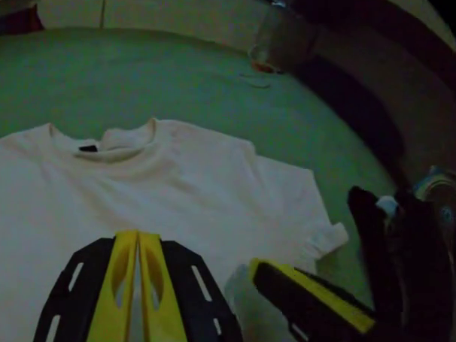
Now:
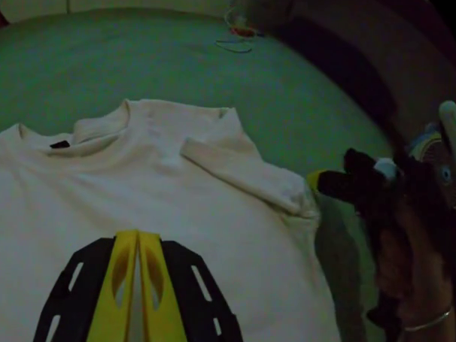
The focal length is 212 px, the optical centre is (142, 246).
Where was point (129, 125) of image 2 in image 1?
[153, 140]
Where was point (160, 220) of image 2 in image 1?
[175, 231]
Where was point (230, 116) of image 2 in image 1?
[247, 146]
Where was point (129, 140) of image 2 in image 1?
[152, 155]
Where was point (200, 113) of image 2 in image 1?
[219, 139]
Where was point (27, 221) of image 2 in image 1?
[47, 214]
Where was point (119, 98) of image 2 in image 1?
[146, 115]
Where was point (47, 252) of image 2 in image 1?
[63, 246]
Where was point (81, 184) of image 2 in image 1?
[104, 188]
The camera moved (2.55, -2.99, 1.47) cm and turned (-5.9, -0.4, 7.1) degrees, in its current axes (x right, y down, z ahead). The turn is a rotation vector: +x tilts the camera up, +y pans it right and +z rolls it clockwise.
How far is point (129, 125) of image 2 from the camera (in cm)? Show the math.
In image 1: (153, 140)
Lens distortion: too large to triangulate
Depth by eye ≈ 40.7 cm
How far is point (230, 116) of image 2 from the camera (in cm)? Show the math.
In image 1: (247, 146)
Lens distortion: too large to triangulate
Depth by eye ≈ 44.0 cm
